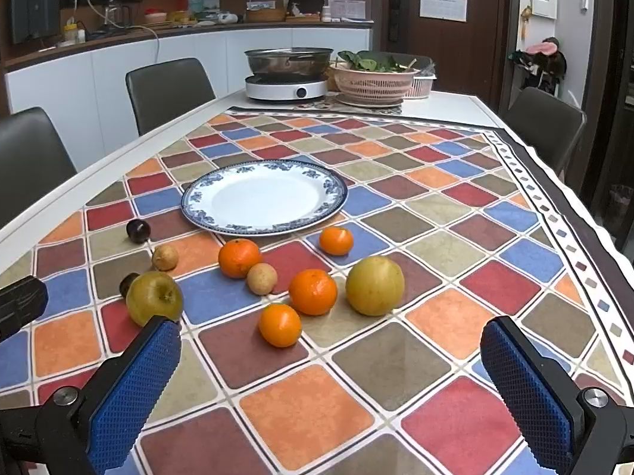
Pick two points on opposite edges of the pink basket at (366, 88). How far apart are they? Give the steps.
True size ~ 20.4 cm
Edge pixels: (336, 84), (411, 88)
Size in pixels = sqrt((411 - 336)**2 + (88 - 84)**2) = 75 px
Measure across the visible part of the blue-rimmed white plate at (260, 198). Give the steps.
True size ~ 21.6 cm
Edge pixels: (182, 203), (347, 193)
Size in pixels = sqrt((347 - 182)**2 + (203 - 193)**2) = 165 px
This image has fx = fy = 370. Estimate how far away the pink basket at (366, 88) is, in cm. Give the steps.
Depth = focal length * true size / size in pixels = 370 * 20.4 / 75 = 100.6 cm
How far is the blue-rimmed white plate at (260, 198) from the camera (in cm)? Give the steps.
Depth = focal length * true size / size in pixels = 370 * 21.6 / 165 = 48.4 cm
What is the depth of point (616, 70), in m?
1.427
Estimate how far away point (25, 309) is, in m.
0.106
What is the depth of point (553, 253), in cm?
38.3
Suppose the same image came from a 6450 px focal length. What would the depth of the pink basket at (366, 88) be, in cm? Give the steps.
Depth = focal length * true size / size in pixels = 6450 * 20.4 / 75 = 1754.4 cm
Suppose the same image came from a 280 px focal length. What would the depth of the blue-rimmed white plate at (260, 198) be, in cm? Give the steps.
Depth = focal length * true size / size in pixels = 280 * 21.6 / 165 = 36.7 cm
